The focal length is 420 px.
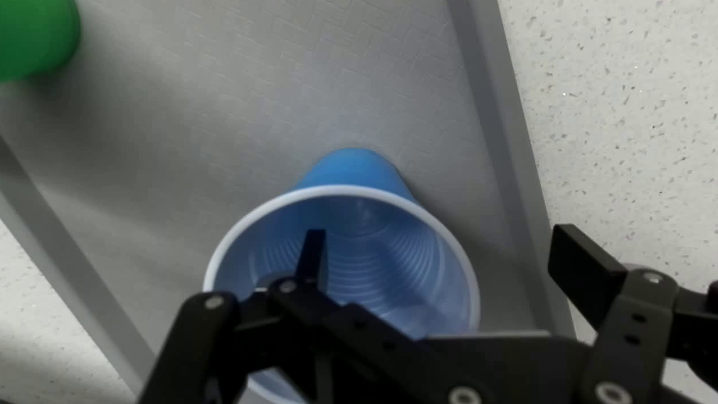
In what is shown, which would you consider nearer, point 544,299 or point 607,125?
point 607,125

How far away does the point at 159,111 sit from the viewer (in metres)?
0.230

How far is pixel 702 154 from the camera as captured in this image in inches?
8.97

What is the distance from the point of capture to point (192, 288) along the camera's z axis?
0.274m

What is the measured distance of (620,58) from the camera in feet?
0.693

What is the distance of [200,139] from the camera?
0.235 m

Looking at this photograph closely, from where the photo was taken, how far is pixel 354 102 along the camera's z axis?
0.223 meters

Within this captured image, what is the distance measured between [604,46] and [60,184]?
31.0 centimetres

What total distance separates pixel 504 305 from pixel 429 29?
0.574ft

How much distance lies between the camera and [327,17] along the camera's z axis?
20.8 cm

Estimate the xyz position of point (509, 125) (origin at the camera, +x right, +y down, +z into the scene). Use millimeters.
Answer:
(80, -41, 221)

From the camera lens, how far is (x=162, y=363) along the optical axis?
0.289 ft

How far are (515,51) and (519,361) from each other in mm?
171

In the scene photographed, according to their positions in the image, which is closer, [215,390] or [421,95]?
[215,390]

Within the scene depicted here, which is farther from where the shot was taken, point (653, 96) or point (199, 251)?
point (199, 251)

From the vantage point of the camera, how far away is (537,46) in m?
0.211

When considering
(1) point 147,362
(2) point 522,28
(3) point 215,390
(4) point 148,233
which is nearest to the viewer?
(3) point 215,390

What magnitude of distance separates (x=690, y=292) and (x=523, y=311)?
0.158m

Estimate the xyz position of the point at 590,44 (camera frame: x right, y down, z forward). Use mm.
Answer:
(116, -79, 209)

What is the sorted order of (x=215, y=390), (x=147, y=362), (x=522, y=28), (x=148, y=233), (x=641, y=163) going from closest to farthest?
(x=215, y=390) < (x=522, y=28) < (x=641, y=163) < (x=148, y=233) < (x=147, y=362)

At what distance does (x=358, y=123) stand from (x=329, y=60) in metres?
0.036

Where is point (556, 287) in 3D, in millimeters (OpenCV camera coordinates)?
(123, 54, 261)

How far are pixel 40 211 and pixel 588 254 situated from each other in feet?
0.953
